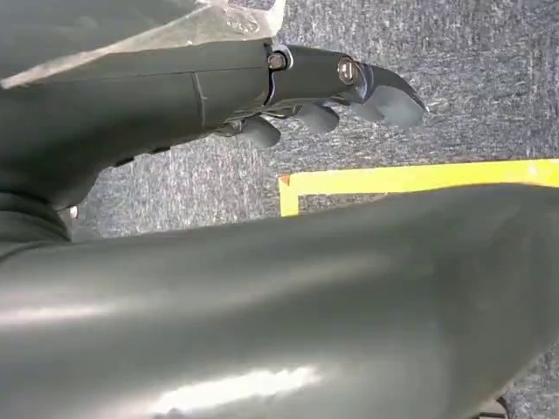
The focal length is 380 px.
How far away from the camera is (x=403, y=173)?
59.6cm

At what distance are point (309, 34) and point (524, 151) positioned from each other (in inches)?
16.36

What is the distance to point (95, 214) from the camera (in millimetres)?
1158

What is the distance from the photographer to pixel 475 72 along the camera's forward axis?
516 millimetres

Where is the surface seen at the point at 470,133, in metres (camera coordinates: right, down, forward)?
(0.282, -0.113, 0.527)

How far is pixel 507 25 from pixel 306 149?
0.372m

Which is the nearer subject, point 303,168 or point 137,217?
point 303,168

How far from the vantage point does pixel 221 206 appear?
854 mm

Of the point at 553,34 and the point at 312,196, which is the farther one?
the point at 312,196

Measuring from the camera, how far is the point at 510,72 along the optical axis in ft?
1.600

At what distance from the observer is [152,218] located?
3.292ft

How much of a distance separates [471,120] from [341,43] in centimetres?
26.1

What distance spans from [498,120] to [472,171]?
0.258ft

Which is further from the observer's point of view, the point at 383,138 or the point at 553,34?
the point at 383,138

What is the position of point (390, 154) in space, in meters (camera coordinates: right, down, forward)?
(0.185, -0.092, 0.607)

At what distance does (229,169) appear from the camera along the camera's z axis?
827mm

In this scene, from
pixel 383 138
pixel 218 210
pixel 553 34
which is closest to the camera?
pixel 553 34

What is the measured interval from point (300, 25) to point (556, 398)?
28.44 inches

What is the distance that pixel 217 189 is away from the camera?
33.69 inches

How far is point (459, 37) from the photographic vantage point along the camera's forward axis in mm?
525

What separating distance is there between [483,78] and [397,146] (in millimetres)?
158

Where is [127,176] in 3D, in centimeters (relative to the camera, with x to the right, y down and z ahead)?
(-40.5, -8.8, 104.7)

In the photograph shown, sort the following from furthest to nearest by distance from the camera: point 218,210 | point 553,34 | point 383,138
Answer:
point 218,210 > point 383,138 > point 553,34
